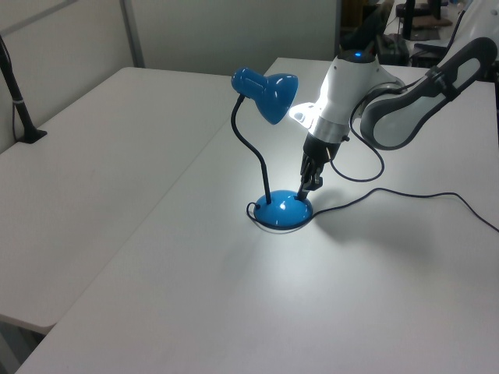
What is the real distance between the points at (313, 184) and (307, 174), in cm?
4.3
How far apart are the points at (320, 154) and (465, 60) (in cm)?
33.0
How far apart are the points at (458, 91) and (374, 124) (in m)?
0.149
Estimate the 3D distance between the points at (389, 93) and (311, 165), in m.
0.240
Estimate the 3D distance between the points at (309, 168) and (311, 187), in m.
0.042
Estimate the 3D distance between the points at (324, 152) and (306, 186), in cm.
9.7
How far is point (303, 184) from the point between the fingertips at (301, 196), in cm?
5.1
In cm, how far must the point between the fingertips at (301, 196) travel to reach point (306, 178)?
6.8
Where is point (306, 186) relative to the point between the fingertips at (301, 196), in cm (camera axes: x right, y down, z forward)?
0.3, -2.4, -6.7
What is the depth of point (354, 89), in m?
0.901
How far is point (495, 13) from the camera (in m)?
0.782
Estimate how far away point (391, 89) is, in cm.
89.2
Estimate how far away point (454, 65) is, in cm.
79.5
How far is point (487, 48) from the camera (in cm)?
78.3
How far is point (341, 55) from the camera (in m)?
0.902
